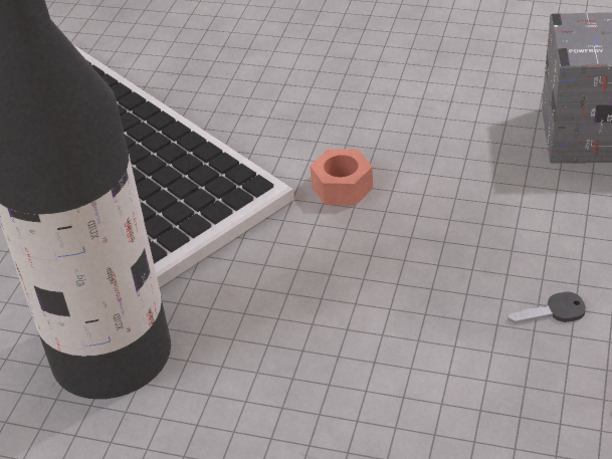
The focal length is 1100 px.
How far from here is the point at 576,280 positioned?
27.87 inches

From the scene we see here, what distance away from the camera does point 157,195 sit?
77.4 centimetres

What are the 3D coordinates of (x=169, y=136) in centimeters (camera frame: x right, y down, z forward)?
(-10.3, -7.0, 82.5)

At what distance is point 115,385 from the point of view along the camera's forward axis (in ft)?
2.151

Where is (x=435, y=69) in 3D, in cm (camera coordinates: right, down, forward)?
(10.6, -13.0, 89.3)

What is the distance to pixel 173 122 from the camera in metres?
0.840

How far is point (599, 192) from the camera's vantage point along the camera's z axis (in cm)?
76.9

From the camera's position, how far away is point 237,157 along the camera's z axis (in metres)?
0.804

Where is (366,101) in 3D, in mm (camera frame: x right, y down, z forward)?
(48, -101, 867)

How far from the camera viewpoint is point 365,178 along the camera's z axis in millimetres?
773

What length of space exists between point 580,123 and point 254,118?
251 mm

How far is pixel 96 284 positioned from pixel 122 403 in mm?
95

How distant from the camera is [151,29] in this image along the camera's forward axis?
0.969 m

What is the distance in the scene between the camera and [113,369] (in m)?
0.646
